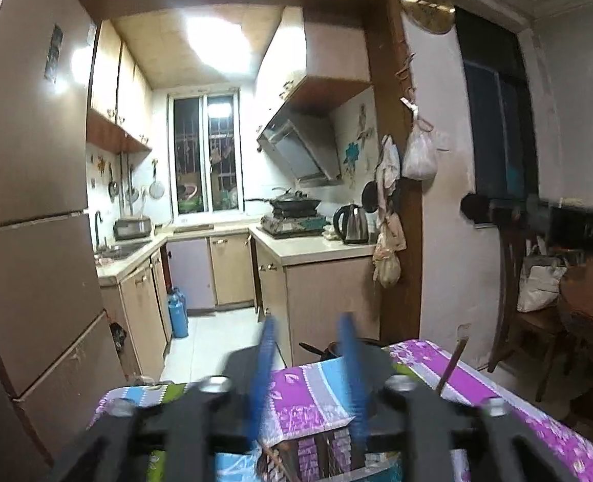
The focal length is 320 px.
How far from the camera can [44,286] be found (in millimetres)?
592

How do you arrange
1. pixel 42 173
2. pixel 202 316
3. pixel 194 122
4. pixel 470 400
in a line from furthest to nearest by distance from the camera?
pixel 194 122 > pixel 202 316 > pixel 42 173 > pixel 470 400

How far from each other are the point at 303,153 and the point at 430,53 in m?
1.194

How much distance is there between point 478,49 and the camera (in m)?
1.412

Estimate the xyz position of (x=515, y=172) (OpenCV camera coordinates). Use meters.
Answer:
(1.380, -0.448, 1.611)

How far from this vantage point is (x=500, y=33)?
4.797ft

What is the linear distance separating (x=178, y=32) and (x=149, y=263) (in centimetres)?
168.3

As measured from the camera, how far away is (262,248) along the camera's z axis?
2.067 meters

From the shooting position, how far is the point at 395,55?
1221 mm

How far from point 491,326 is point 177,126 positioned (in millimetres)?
3352

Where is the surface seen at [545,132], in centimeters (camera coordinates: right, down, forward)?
(172.6, -78.2, 159.3)

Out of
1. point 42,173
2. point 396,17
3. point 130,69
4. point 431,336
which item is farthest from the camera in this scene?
point 130,69

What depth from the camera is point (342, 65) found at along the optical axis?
1431 mm

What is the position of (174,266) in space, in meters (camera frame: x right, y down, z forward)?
(-1.121, 0.229, 2.734)

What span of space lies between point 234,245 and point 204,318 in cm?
74.2

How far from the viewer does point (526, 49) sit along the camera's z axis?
1.498m

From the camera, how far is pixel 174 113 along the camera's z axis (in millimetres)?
3033

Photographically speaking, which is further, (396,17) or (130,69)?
(130,69)

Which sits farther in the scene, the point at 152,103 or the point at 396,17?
the point at 152,103

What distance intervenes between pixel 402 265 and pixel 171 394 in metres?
1.195

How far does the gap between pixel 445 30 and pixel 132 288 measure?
2.133m

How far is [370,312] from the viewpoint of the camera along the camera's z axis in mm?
1643
